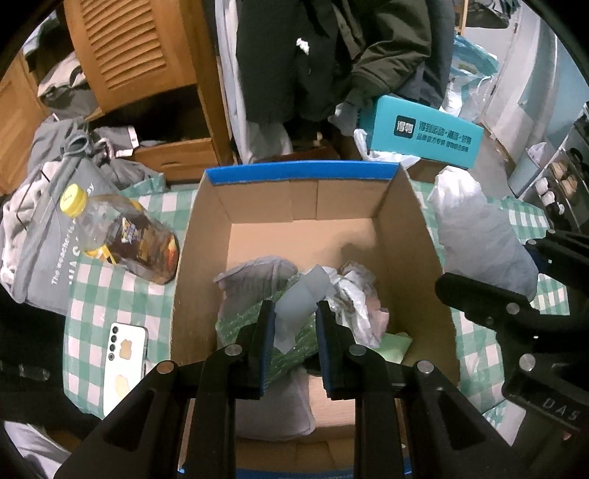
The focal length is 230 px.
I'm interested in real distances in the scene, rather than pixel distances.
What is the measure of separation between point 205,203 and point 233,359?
0.20m

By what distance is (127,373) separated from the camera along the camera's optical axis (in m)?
0.22

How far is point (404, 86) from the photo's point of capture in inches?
15.17

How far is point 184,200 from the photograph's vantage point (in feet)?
1.12

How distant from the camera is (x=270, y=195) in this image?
0.27m

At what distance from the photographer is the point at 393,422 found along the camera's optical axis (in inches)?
1.68

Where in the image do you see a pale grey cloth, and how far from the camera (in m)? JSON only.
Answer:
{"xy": [299, 298], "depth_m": 0.120}

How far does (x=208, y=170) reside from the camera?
0.23 m

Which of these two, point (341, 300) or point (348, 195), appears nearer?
point (341, 300)

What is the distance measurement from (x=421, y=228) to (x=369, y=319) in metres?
0.10

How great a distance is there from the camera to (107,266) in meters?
0.30

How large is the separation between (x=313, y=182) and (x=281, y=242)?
0.327 feet

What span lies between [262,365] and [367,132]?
534 millimetres

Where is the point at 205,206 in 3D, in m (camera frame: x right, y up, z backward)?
(-0.098, 0.047, -0.237)

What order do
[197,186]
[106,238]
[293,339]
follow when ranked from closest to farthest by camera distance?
[293,339], [106,238], [197,186]

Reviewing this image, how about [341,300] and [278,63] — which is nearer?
[341,300]

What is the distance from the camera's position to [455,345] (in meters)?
0.13

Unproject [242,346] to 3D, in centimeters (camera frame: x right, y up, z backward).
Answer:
(-2.0, -3.9, -8.1)
